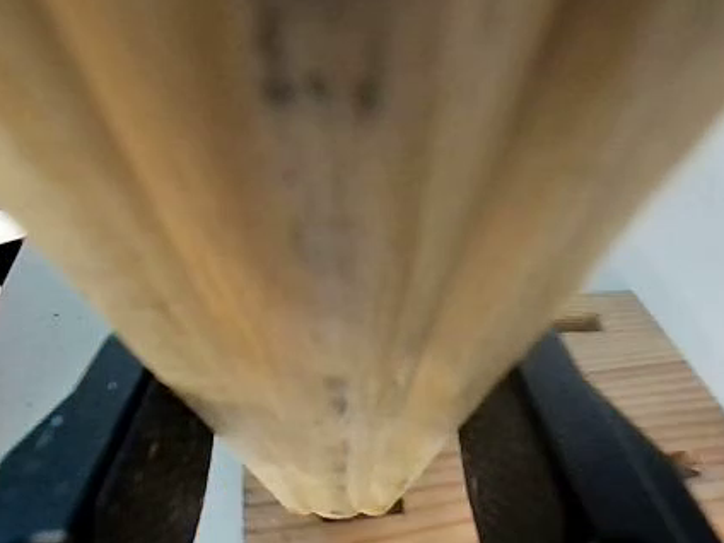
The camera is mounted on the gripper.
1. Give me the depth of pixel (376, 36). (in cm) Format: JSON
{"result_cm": 4.0}
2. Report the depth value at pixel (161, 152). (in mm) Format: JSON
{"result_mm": 46}
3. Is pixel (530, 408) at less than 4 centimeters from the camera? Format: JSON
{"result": false}
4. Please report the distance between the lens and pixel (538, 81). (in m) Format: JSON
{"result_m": 0.043}
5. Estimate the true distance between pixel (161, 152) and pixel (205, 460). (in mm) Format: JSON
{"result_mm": 51}
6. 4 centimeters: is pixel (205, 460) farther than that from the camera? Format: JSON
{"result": true}
